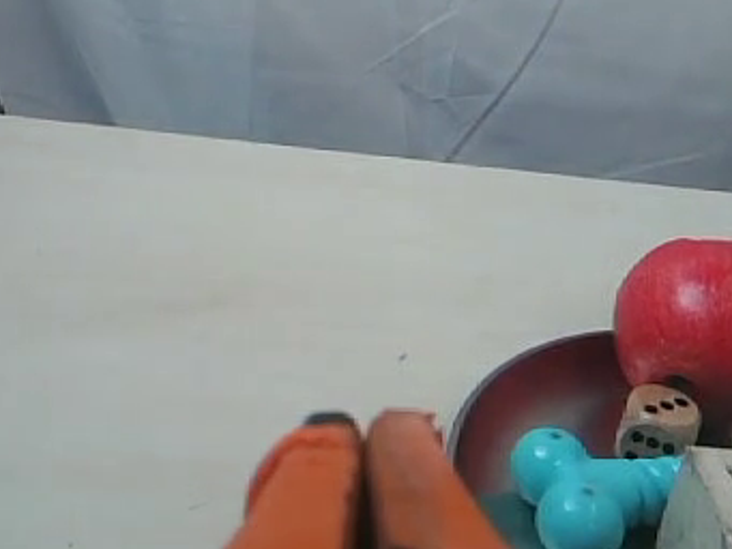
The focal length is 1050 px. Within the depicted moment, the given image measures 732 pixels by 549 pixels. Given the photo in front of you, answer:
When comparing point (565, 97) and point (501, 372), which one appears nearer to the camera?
point (501, 372)

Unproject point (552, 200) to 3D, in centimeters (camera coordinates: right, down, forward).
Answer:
(12.2, -4.8, 68.8)

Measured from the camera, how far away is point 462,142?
0.86 metres

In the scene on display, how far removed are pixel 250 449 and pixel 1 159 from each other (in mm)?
298

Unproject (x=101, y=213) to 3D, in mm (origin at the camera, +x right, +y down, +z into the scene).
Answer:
(-148, -34, 590)

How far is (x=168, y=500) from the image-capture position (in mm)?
402

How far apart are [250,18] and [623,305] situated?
441 millimetres

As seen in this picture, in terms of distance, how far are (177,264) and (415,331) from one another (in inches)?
5.12

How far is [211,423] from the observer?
444 millimetres

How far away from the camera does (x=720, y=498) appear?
369mm

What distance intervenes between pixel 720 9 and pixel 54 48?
0.52 metres

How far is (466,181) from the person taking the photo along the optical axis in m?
0.69

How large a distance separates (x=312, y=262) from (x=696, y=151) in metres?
0.43

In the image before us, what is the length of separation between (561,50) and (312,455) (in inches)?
29.75

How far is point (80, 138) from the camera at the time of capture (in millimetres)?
673

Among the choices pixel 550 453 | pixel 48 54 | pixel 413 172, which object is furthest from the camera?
pixel 48 54

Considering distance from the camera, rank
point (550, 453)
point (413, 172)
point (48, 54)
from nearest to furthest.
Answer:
point (550, 453), point (413, 172), point (48, 54)

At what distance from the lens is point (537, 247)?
623mm

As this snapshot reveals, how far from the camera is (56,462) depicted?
413 mm

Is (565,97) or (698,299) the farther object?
(565,97)

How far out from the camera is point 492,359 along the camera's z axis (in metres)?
0.51

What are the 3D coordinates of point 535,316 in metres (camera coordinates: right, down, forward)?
(0.088, 0.022, 0.554)

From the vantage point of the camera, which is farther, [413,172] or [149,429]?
[413,172]
